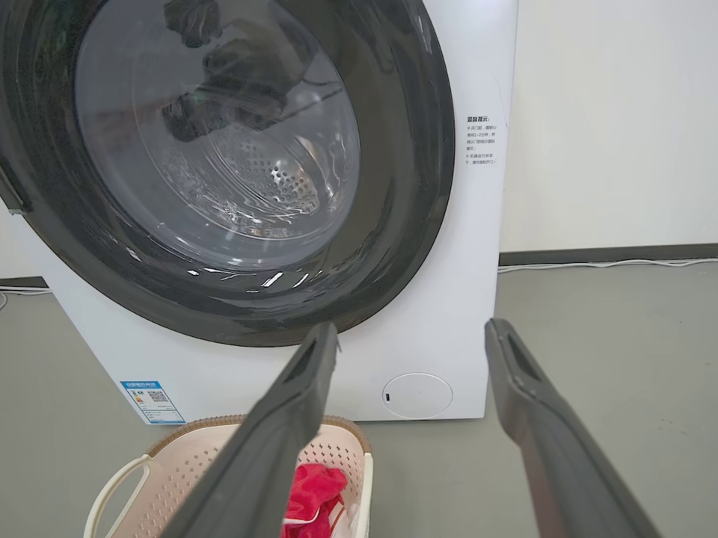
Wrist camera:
estimated 3D distance, the spot at (545, 306) to the spot at (496, 102) = 0.62m
estimated 3D distance, the spot at (181, 81) to the spot at (710, 515) = 0.84m
estimated 3D distance, the spot at (592, 362) to the spot at (147, 394) = 0.80m
the spot at (592, 362) camera depth = 0.65m
camera proximity the spot at (496, 102) vs the spot at (147, 394) = the spot at (496, 102)
